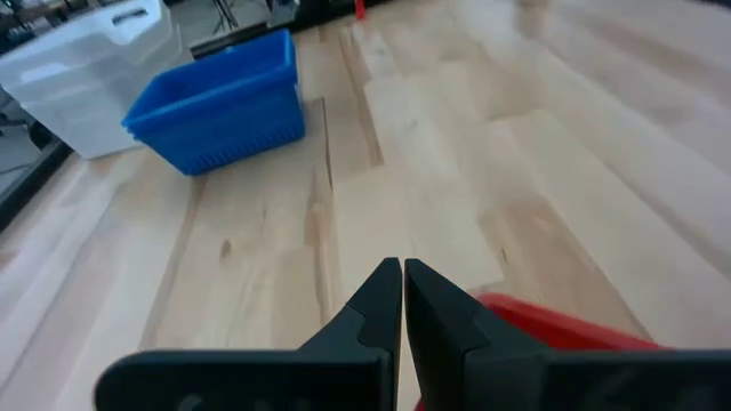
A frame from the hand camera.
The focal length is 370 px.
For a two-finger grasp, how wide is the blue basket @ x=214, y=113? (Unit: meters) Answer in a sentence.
The real width of the blue basket @ x=214, y=113 is roughly 0.146 meters.
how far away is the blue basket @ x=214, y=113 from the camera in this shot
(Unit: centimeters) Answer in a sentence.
In this image, the depth of the blue basket @ x=214, y=113 is roughly 31.7 centimeters.
